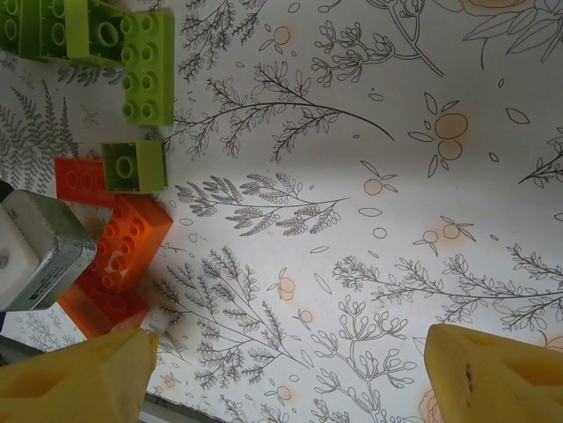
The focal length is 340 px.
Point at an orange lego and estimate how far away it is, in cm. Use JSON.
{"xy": [79, 176], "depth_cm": 24.3}
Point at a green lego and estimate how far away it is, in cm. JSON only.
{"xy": [134, 163], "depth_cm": 20.5}
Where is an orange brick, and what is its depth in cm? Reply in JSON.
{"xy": [100, 312], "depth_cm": 22.0}
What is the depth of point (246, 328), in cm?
21.2
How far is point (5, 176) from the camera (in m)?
0.303
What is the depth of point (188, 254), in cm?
22.3
